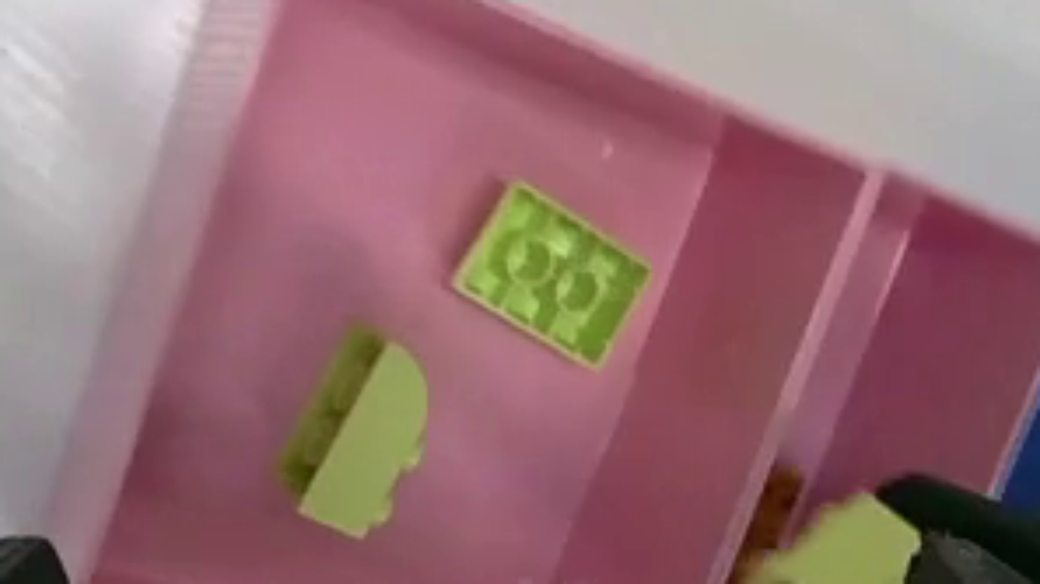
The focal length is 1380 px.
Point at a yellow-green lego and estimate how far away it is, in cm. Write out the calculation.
Location: (541, 267)
Opposite edges: (523, 327), (584, 225)
Size in pixels = √((584 - 523)² + (327 - 225)²) = 119 px
Physical size ≈ 3.1 cm
Distance = focal length × physical size / size in pixels = 1380 × 3.1 / 119 = 35.9 cm
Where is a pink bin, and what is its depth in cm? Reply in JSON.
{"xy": [597, 540], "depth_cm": 38.8}
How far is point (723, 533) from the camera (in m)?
0.338
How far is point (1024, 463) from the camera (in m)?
0.450
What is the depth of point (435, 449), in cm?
37.6
